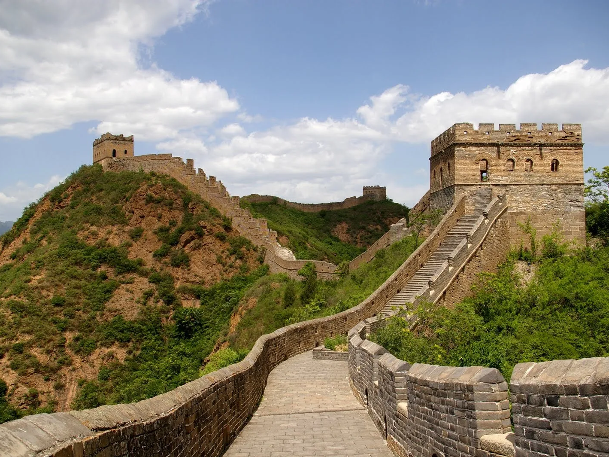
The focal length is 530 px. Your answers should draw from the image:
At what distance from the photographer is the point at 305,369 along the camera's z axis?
14814mm

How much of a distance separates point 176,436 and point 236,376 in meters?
3.48

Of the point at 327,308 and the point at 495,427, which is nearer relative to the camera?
the point at 495,427

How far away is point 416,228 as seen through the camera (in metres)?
24.9

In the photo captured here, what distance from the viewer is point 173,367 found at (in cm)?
2912

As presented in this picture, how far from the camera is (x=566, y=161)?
22.2m

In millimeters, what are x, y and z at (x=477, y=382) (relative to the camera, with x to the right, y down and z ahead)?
(1702, 1522, 5226)

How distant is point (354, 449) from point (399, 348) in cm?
373

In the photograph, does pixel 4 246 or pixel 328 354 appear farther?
pixel 4 246

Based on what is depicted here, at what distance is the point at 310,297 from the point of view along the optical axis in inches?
1004

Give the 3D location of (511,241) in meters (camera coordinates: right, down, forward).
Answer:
(8.48, 0.54, 21.71)

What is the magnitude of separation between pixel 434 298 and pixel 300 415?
9.40m

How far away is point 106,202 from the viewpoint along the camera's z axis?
3953cm

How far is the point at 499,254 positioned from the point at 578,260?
2.90m

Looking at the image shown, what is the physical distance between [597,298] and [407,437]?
12.4 m

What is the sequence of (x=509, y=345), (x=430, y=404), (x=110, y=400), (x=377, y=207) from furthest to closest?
(x=377, y=207)
(x=110, y=400)
(x=509, y=345)
(x=430, y=404)

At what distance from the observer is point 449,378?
572 cm

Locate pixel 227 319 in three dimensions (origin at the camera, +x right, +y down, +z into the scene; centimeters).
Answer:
(-455, 538, 3150)

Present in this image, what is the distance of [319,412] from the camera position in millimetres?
10574

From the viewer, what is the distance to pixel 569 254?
69.5ft

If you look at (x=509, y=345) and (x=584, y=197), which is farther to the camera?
(x=584, y=197)

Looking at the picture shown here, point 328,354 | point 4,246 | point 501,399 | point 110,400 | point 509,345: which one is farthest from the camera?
point 4,246

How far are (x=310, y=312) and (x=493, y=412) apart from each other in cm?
1774
